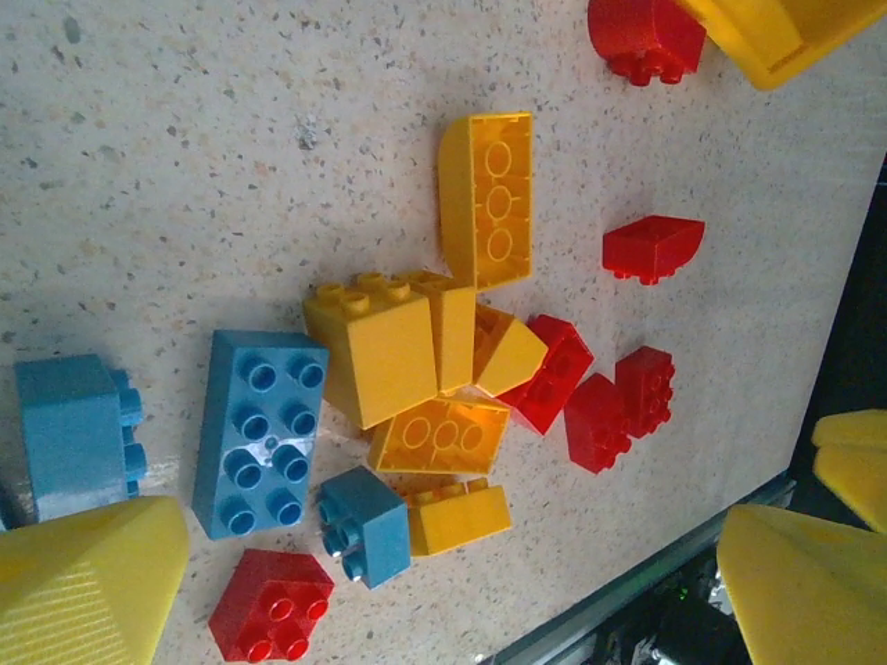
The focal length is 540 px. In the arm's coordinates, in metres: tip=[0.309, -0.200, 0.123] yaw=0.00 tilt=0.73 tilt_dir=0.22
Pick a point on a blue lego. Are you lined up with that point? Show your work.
Blue lego: pixel (266, 374)
Going straight down, the gripper lands at: (248, 373)
Offset right in the picture ≈ 0.006 m
Offset up in the picture ≈ -0.002 m
Picture right, in the arm's axes = (cos(yaw), sin(yaw)) = (cos(0.00), sin(0.00)) = (1.000, 0.000)
Picture up, in the arm's axes = (-sin(yaw), cos(yaw)) = (0.000, 1.000)
Move = offset right × picture right + offset up × picture up = 0.006 × (1.000, 0.000) + (-0.002) × (0.000, 1.000) = (0.006, -0.002) m
New position = tip + move = (0.309, -0.200) + (0.006, -0.002) = (0.315, -0.202) m
Distance to move = √(0.006² + (-0.002)²) = 0.006 m
Lined up (within 0.02 m)? 0.006 < 0.02, so yes
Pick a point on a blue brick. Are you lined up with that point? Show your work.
Blue brick: pixel (81, 409)
Going straight down, the gripper lands at: (248, 373)
Offset right in the picture ≈ -0.043 m
Offset up in the picture ≈ 0.006 m, after correcting for the viewing angle (in raw pixels, the point is below the landing spot)
Picture right, in the arm's axes = (cos(yaw), sin(yaw)) = (cos(0.00), sin(0.00)) = (1.000, 0.000)
Picture up, in the arm's axes = (-sin(yaw), cos(yaw)) = (0.000, 1.000)
Move = offset right × picture right + offset up × picture up = -0.043 × (1.000, 0.000) + 0.006 × (0.000, 1.000) = (-0.043, 0.006) m
New position = tip + move = (0.309, -0.200) + (-0.043, 0.006) = (0.266, -0.194) m
Distance to move = √((-0.043)² + 0.006²) = 0.043 m
Lined up (within 0.02 m)? 0.043 ≥ 0.02, so no
